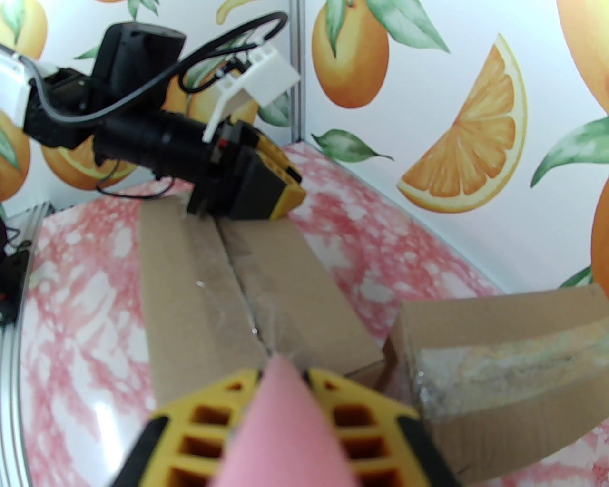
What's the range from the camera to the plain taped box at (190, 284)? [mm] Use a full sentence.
The camera is separated from the plain taped box at (190, 284) by 210 mm.

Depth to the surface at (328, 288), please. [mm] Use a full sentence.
The camera sees the surface at (328, 288) at a depth of 212 mm.

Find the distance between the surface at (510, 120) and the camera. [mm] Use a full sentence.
From where the picture was taken, the surface at (510, 120) is about 331 mm away.

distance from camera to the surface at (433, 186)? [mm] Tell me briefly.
The depth of the surface at (433, 186) is 516 mm.

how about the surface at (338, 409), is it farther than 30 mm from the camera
yes

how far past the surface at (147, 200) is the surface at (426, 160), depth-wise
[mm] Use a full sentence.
Taking the surface at (147, 200) as the reference, the surface at (426, 160) is farther away by 222 mm.

